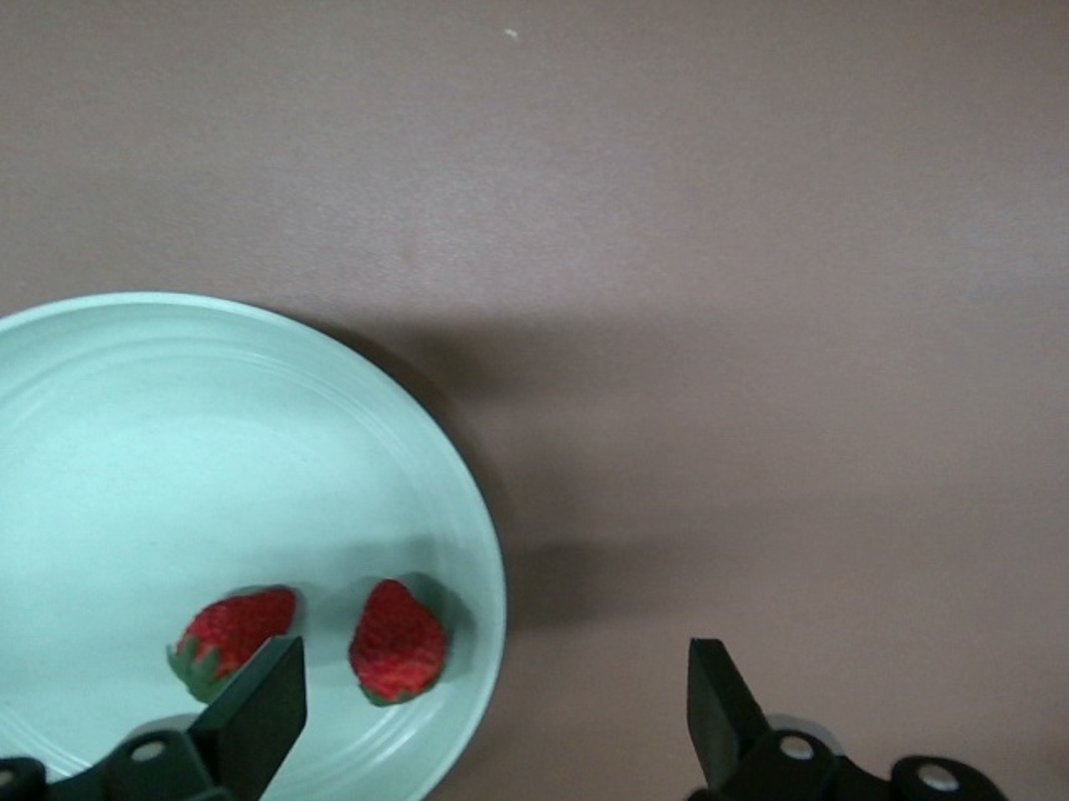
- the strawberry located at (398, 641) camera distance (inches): 8.3
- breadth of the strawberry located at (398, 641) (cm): 2.9
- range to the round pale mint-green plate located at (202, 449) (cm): 20.9
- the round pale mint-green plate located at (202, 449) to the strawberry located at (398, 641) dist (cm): 8.9
